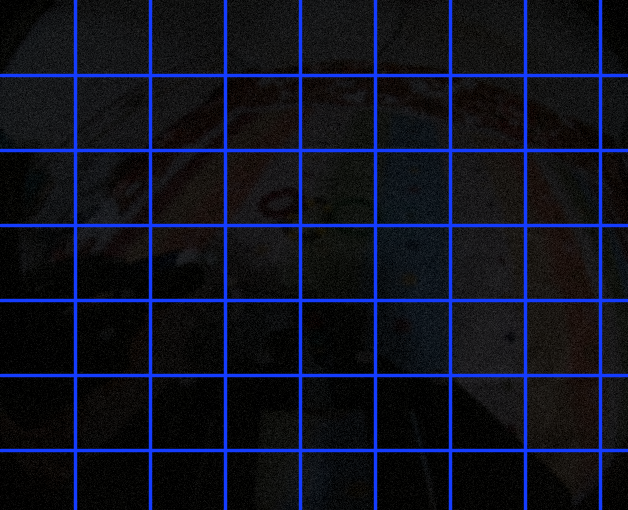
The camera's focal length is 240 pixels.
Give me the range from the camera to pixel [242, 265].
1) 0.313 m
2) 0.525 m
1
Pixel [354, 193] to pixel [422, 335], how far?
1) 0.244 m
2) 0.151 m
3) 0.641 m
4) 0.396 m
1
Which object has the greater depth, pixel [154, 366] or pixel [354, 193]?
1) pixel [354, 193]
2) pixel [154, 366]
1
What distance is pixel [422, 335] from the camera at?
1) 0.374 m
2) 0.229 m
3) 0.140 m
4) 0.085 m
2
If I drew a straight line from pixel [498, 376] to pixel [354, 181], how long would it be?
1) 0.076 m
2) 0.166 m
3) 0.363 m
3
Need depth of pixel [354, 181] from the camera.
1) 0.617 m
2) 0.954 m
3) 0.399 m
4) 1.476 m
3
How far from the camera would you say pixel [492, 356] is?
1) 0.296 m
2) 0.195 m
2
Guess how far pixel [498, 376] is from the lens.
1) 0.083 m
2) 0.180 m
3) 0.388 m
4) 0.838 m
2
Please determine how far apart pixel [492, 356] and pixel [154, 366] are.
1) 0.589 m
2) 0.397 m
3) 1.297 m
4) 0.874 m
2
